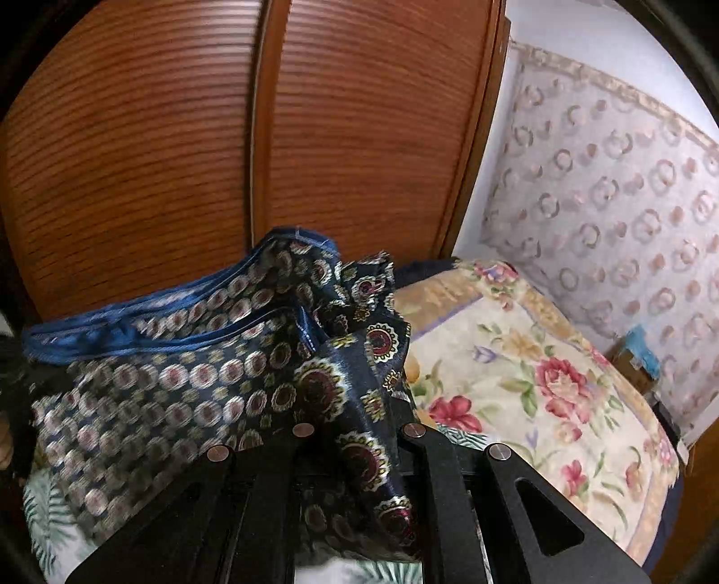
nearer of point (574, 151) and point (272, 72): point (272, 72)
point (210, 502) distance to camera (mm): 45
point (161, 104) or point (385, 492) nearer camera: point (385, 492)
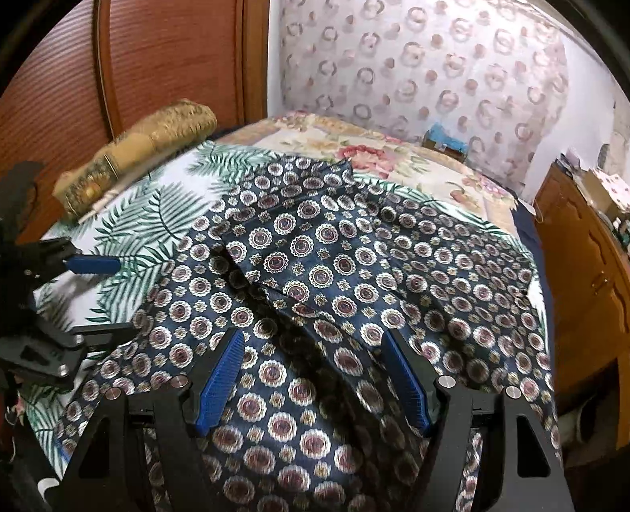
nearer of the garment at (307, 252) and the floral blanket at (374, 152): garment
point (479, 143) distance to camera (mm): 1361
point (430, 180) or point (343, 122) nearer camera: point (430, 180)
